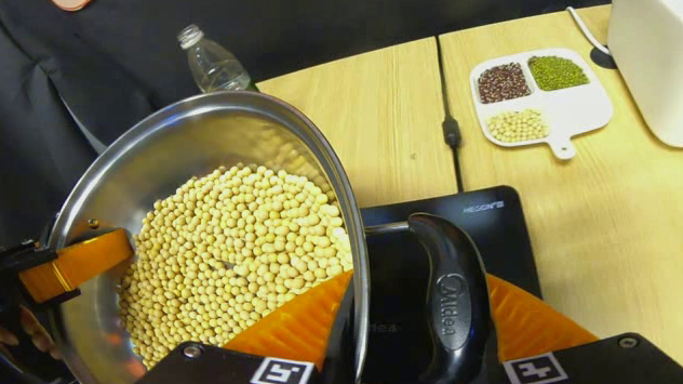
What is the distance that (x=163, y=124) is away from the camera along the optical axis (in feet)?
0.757

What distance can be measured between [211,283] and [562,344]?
193 mm

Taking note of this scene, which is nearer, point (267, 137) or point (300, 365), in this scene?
point (300, 365)

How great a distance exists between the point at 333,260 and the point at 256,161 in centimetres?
9.8

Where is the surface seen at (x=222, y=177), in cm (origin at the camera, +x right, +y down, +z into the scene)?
(-8.7, -0.8, 24.4)

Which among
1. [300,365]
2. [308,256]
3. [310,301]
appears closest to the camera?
[300,365]

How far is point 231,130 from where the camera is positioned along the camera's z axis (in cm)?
22.3

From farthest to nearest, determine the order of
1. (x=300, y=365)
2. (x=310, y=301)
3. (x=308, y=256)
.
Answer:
(x=308, y=256)
(x=310, y=301)
(x=300, y=365)

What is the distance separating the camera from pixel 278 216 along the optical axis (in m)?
0.213

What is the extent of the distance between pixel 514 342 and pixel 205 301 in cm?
17.7

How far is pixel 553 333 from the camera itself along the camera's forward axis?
3.45 inches

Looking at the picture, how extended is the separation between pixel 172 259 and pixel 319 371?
0.179 meters

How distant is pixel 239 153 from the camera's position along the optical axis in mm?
235

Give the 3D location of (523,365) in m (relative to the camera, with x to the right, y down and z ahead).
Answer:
(0.044, 0.056, 0.073)

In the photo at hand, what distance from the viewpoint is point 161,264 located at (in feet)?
0.752

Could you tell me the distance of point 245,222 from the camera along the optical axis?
0.719 ft

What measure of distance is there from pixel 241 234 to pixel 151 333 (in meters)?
0.111

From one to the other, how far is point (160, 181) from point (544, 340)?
0.274m

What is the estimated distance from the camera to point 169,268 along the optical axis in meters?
0.225

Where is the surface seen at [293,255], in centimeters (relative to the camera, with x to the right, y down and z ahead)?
(-2.8, 4.2, 19.5)

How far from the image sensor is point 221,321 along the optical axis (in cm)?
18.7

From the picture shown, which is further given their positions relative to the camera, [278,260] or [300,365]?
[278,260]

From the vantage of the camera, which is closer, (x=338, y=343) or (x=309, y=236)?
(x=338, y=343)
